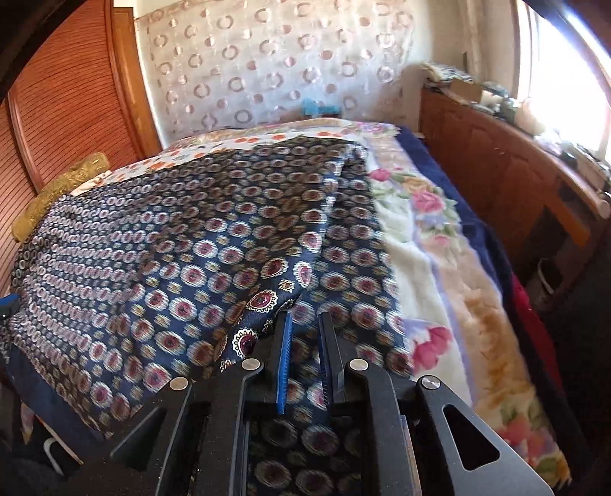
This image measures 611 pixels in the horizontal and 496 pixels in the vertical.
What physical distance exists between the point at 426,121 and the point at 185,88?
2.01 metres

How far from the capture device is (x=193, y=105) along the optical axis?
162.7 cm

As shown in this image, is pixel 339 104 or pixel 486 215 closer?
pixel 486 215

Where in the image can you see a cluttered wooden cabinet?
(515, 172)

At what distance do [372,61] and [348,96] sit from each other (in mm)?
383

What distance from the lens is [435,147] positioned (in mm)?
1363

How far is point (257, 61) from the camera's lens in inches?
53.66

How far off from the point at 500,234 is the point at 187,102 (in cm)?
246.4

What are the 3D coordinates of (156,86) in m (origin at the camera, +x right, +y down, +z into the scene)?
(-1.322, -1.584, 1.423)

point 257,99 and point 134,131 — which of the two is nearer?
point 134,131

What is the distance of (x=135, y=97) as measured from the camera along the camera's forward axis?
1.32 m

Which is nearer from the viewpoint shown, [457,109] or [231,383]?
[231,383]

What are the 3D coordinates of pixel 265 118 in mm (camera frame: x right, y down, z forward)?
(-310, -1210, 1749)

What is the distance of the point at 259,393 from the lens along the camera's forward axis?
0.07 metres

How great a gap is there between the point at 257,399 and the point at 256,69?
2.10 m

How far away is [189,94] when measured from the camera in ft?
5.05

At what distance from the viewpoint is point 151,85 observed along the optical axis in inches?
55.24

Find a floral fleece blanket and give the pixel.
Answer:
(439, 267)

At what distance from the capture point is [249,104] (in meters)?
1.65
